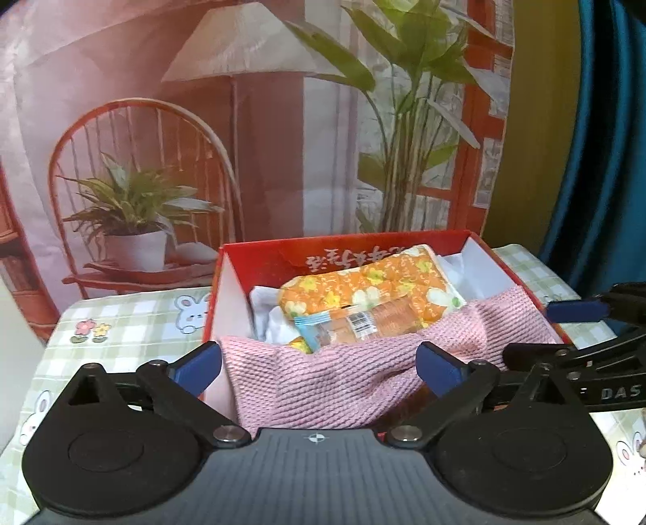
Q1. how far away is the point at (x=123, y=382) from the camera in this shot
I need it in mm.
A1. 82 mm

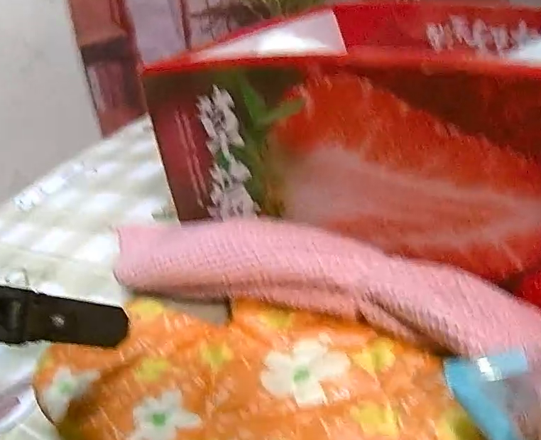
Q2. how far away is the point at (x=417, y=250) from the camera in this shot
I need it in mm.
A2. 254 mm

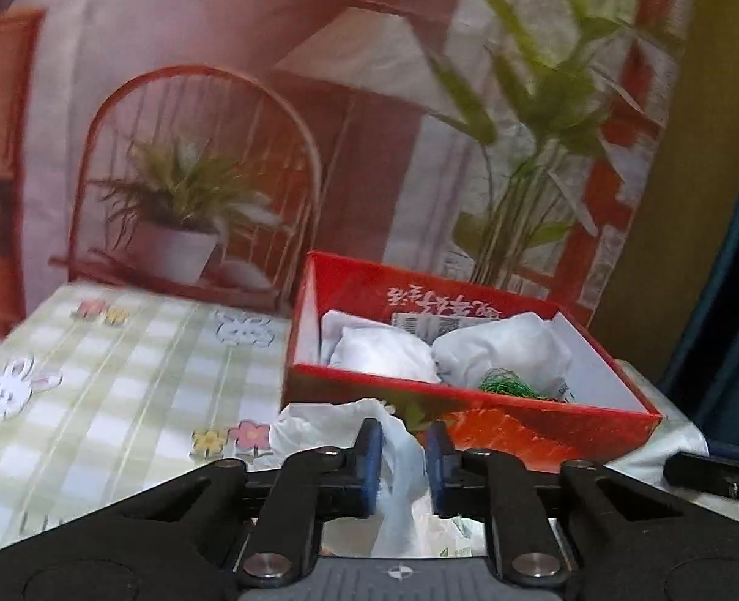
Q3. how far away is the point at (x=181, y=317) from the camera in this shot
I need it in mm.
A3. 524 mm

